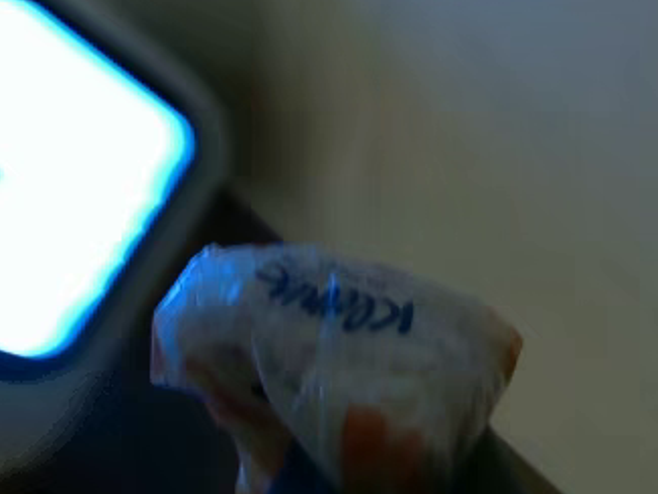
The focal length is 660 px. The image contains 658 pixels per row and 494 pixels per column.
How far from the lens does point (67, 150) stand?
0.161 metres

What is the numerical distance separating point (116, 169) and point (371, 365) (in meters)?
0.113

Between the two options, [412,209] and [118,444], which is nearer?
[118,444]

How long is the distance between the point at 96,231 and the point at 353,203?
0.124m

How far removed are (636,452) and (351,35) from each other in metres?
0.276

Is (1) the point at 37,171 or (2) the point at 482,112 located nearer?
(1) the point at 37,171

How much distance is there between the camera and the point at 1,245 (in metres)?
0.154

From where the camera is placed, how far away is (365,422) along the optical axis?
7.4cm

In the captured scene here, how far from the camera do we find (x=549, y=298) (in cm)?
27.2

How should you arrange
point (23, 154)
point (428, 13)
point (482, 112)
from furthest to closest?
1. point (482, 112)
2. point (428, 13)
3. point (23, 154)

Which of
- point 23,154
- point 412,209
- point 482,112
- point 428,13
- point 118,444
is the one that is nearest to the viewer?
point 23,154

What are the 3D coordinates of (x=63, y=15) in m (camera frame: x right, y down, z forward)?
(-0.063, -0.056, 0.159)

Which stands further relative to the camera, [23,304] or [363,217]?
[363,217]

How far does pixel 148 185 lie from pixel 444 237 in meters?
0.132

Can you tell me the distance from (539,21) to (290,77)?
0.292 feet

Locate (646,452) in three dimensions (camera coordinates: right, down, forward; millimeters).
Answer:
(168, 108, 340)

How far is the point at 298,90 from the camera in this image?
232 millimetres

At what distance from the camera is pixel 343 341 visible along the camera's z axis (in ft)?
0.264

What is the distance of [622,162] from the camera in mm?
203

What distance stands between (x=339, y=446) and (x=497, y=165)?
169 mm

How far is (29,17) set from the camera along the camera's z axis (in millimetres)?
154

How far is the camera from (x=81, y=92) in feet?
0.531

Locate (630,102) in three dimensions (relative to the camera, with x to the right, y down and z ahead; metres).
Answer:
(0.088, -0.042, 0.184)
